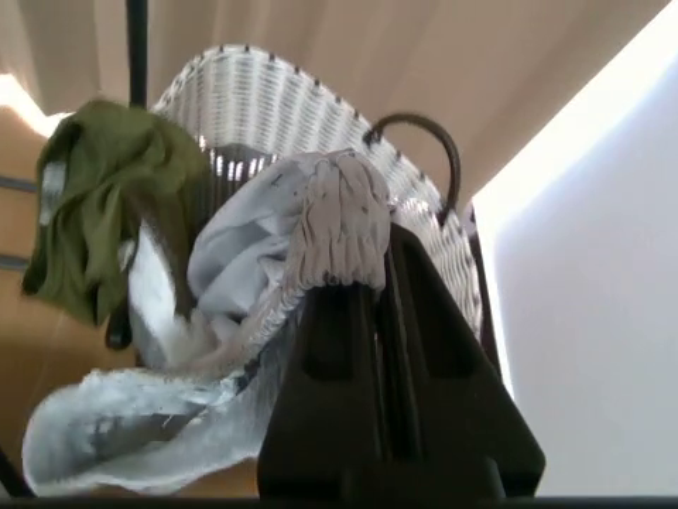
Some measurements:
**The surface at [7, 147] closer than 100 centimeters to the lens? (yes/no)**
yes

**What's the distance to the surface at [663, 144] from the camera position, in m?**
0.665 meters

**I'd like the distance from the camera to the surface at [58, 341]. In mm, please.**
672 millimeters

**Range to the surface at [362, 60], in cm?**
80.1 centimeters

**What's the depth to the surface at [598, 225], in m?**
0.748 meters

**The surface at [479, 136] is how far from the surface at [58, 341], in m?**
0.823 meters

